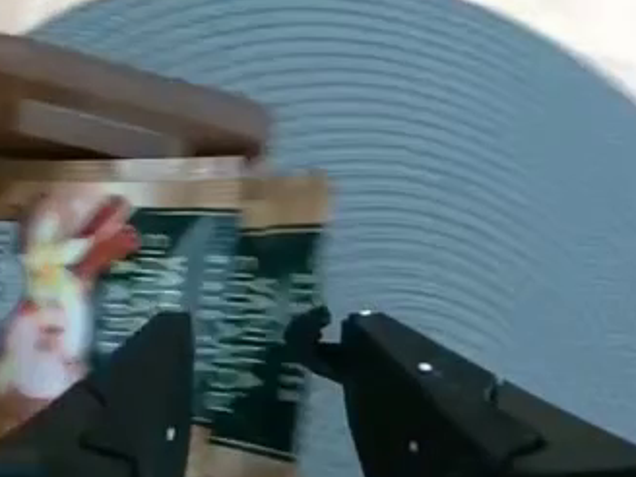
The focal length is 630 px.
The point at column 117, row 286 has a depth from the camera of 11.9 centimeters.
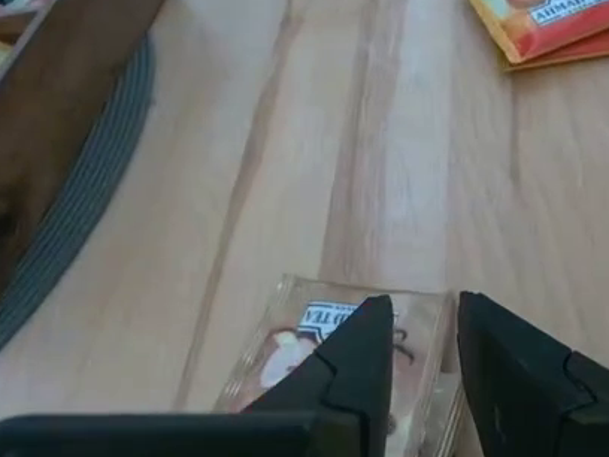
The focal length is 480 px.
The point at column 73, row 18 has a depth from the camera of 25.3 centimeters.
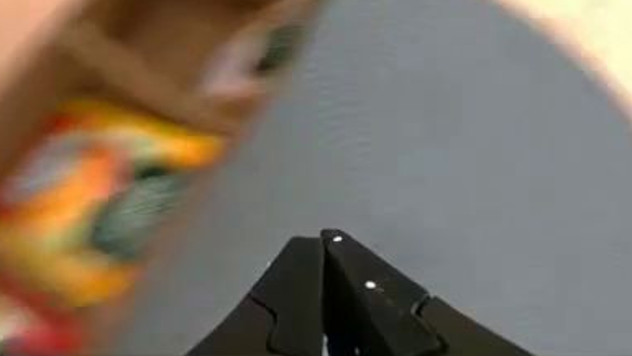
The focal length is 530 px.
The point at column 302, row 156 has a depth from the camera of 25.2 centimeters.
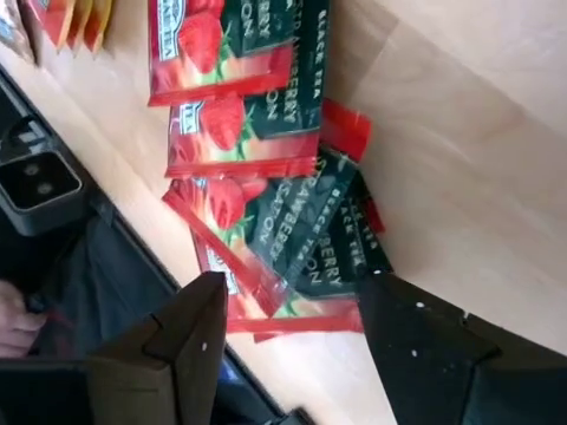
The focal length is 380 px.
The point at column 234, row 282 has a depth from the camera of 14.0 centimeters.
